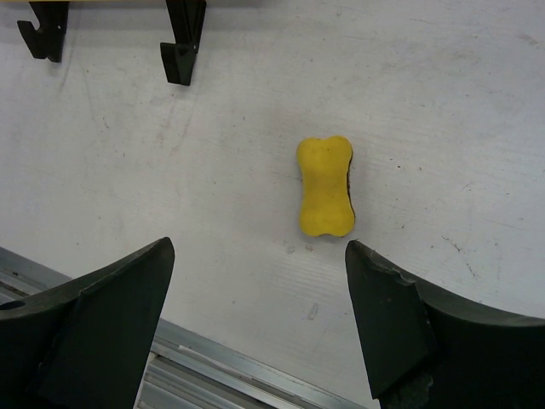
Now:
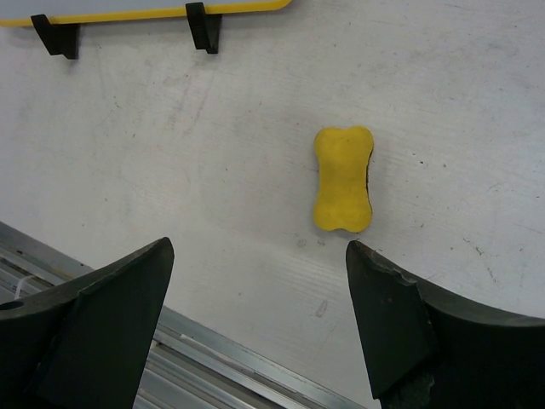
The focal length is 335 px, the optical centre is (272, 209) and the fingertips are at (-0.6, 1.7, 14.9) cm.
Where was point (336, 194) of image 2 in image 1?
[320, 201]
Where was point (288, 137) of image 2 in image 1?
[272, 149]
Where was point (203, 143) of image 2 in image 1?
[191, 159]
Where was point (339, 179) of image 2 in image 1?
[322, 186]
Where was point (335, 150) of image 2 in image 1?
[316, 159]
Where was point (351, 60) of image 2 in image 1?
[327, 74]
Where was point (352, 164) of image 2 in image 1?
[334, 172]
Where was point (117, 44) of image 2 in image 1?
[104, 68]
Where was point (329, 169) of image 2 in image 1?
[312, 178]
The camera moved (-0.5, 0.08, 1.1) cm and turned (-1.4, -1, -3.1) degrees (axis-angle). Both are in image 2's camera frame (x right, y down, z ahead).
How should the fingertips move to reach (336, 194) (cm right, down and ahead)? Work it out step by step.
Match in image 1: (320, 201)
Lens distortion: small
Corrected for the turn = (320, 201) rotated by (1.4, 1, 3.1) degrees = (327, 196)
Shift in x = 327 - 336 = -9 px, too small to triangulate
Depth by eye: about 23.1 cm
Right of the camera = (x - centre x) * depth / focal length = (336 - 272) * 23.1 / 335 = 4.4 cm
Down from the camera = (y - centre y) * depth / focal length = (194 - 209) * 23.1 / 335 = -1.0 cm
Offset = (right, down, depth) - fingertips = (4.4, -1.0, 23.1) - (-0.6, 1.7, 14.9) = (5.0, -2.7, 8.2) cm
If I closed now, would that point be between the fingertips? no
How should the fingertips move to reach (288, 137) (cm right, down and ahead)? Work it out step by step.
Match in image 1: (272, 149)
Lens distortion: small
Corrected for the turn = (272, 149) rotated by (1.4, 1, 3.1) degrees = (281, 141)
Shift in x = 281 - 288 = -7 px, too small to triangulate
Depth by eye: about 25.7 cm
Right of the camera = (x - centre x) * depth / focal length = (288 - 272) * 25.7 / 335 = 1.2 cm
Down from the camera = (y - centre y) * depth / focal length = (137 - 209) * 25.7 / 335 = -5.5 cm
Offset = (right, down, depth) - fingertips = (1.2, -5.5, 25.7) - (-0.6, 1.7, 14.9) = (1.8, -7.2, 10.8) cm
If I closed now, would that point be between the fingertips? no
